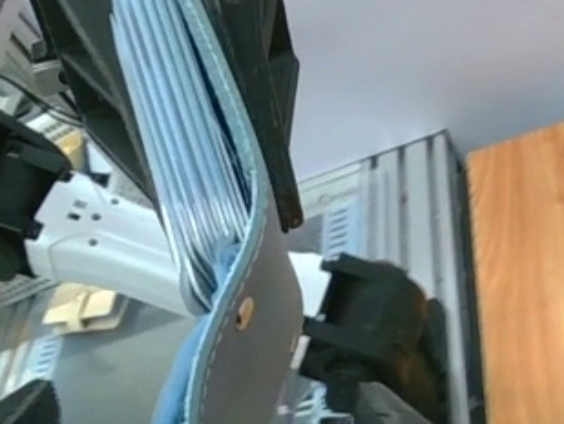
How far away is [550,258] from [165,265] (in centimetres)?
31.3

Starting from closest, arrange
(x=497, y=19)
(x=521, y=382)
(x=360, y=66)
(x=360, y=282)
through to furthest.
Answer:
(x=360, y=282) → (x=521, y=382) → (x=497, y=19) → (x=360, y=66)

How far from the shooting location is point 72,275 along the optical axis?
517mm

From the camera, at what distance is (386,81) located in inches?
29.96

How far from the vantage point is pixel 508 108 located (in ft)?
2.518

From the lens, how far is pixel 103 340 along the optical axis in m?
0.850

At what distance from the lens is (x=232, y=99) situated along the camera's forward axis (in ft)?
0.462

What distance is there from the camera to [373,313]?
1.625ft

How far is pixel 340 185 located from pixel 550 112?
0.211 m

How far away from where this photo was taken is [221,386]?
0.435ft

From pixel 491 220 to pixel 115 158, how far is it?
0.517m

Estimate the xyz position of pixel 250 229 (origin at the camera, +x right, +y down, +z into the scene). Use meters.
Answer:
(-0.005, 0.003, 0.130)

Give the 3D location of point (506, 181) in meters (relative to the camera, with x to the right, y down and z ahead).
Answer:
(0.196, -0.025, 0.710)

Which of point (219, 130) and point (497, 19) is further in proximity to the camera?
point (497, 19)

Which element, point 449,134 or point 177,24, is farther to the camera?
point 449,134

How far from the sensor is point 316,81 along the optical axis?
2.519 ft

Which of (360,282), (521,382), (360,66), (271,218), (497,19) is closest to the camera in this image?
(271,218)

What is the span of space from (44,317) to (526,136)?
0.586 m

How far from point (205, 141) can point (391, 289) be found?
381mm

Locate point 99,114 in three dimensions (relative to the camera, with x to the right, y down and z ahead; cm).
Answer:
(-5.3, -2.8, 23.0)

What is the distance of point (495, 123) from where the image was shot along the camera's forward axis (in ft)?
2.566

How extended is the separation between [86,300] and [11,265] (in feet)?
1.284

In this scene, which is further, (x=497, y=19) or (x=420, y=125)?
(x=420, y=125)
